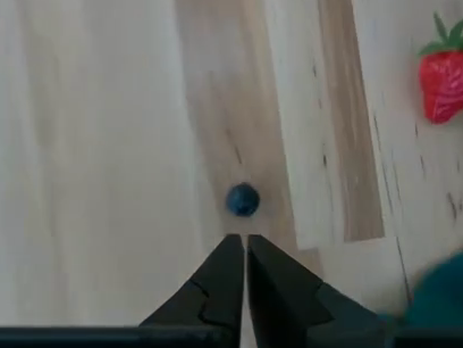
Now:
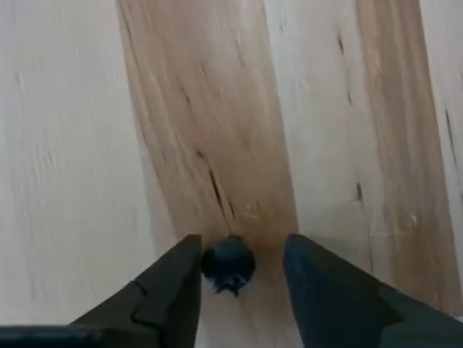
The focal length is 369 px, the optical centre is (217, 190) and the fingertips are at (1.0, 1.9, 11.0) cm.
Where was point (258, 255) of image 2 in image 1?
[261, 195]
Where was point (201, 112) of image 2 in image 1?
[229, 106]
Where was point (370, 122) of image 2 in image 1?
[331, 115]
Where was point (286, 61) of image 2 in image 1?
[282, 80]
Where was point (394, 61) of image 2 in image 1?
[344, 83]
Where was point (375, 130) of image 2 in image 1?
[333, 120]
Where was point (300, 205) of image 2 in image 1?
[289, 166]
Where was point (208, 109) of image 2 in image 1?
[234, 105]
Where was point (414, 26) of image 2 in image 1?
[356, 65]
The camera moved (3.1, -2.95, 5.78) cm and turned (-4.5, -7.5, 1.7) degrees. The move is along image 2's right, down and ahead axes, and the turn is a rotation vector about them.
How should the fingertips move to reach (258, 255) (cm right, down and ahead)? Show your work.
In image 1: (261, 195)
Lens distortion: small
Without the rotation = (261, 195) rotated by (4.5, 7.5, -1.7) degrees = (311, 164)
Shift in y = 164 - 255 = -91 px
Pixels from centre = 164 - 190 = -26 px
Depth = (focal length · move down - pixels from centre · move ahead) / shift = (369 · (-2.95) - (-26) · 5.78) / (-91) = (-1088.55 - (-150.28)) / (-91) = -938.27 / (-91) = 10.3 cm
Right of the camera = (x - centre x) · depth / focal length = (258 - 217) · 10.3 / 369 = 1.1 cm
Down from the camera = (y - centre y) · depth / focal length = (255 - 190) · 10.3 / 369 = 1.8 cm
Offset = (right, down, depth) - fingertips = (1.1, 1.8, 10.3) - (1.0, 1.9, 11.0) = (0.1, -0.1, -0.7) cm
Between the fingers? yes
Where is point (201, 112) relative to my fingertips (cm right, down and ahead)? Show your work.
In image 1: (229, 106)
Lens distortion: small
Without the rotation = (229, 106) rotated by (4.5, 7.5, -1.7) degrees = (276, 73)
Shift in x = 276 - 201 = 75 px
Pixels from centre = 276 - 217 = 59 px
Depth = (focal length · move right - pixels from centre · move ahead) / shift = (369 · 3.1 - 59 · 5.78) / 75 = (1143.9 - 341.02) / 75 = 802.88 / 75 = 10.7 cm
Right of the camera = (x - centre x) · depth / focal length = (201 - 217) · 10.7 / 369 = -0.5 cm
Down from the camera = (y - centre y) · depth / focal length = (112 - 190) · 10.7 / 369 = -2.3 cm
Offset = (right, down, depth) - fingertips = (-0.5, -2.3, 10.7) - (1.0, 1.9, 11.0) = (-1.5, -4.2, -0.3) cm
Between the fingers? no
